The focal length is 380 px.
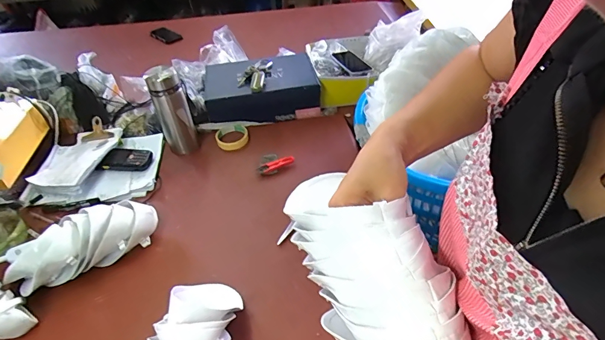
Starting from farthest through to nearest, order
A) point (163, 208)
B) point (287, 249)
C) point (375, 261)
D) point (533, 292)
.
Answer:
point (163, 208), point (287, 249), point (375, 261), point (533, 292)

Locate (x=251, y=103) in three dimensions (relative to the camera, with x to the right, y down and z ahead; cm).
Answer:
(-13.6, -17.7, 102.1)

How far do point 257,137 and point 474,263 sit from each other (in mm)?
818

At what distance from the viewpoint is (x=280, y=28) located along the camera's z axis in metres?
1.687

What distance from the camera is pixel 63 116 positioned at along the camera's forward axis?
3.423 ft

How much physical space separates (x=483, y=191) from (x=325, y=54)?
0.977 m

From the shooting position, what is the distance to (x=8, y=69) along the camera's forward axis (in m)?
1.048

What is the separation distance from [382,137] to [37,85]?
1.093m

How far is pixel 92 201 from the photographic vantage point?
2.912ft

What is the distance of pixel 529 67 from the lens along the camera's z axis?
276mm

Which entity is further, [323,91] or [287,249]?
[323,91]

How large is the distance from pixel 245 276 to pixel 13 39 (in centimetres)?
167.7

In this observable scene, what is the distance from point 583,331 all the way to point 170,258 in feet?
2.368

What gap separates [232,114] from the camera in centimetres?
103.5

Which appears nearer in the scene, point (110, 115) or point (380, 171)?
point (380, 171)

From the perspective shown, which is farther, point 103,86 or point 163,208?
point 103,86

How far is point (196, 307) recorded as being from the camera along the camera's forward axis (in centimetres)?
59.2

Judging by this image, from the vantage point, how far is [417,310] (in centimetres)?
29.0

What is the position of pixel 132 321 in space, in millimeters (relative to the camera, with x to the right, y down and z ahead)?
(-304, 271, 681)

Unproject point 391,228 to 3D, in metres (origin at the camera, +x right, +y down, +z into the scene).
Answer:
(0.078, 0.051, 0.332)

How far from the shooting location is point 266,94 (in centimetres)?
102.1

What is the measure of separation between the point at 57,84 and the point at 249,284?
81.6cm

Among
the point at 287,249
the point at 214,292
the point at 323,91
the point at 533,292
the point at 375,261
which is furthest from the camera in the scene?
the point at 323,91
